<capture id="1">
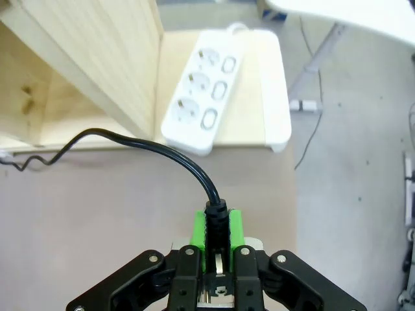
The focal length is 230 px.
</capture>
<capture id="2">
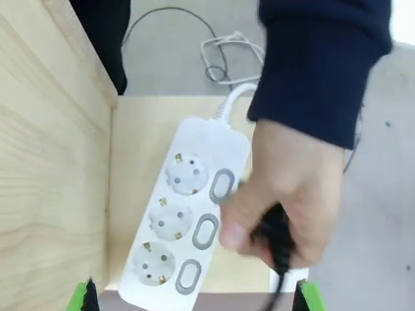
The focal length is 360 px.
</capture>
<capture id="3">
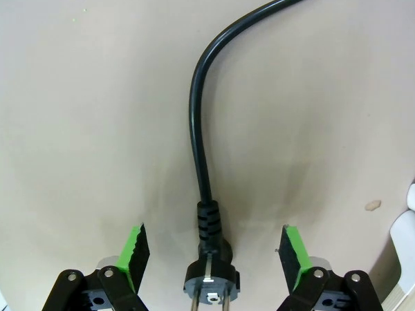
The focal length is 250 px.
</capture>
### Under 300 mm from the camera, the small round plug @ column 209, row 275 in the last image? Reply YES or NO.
YES

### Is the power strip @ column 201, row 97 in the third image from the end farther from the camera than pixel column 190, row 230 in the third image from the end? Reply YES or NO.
NO

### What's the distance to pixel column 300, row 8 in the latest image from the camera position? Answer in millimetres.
It's about 122 mm away.

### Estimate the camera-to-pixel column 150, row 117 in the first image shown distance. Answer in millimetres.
Looks like 312 mm.

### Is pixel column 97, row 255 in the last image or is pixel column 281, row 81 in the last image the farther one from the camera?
Pixel column 97, row 255 in the last image is farther.

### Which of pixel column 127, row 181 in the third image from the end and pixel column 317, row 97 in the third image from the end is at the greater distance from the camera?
Pixel column 317, row 97 in the third image from the end is further away.

